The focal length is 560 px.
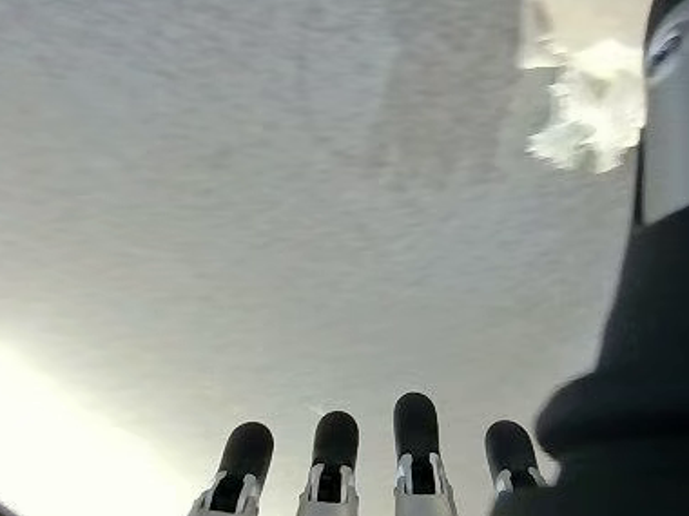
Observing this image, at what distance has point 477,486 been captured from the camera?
1.219 feet

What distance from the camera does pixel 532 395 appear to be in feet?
1.079

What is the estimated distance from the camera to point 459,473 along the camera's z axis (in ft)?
1.212

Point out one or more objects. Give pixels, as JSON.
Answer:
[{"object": "fringe", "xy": [588, 120]}]

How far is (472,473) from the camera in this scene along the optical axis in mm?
367
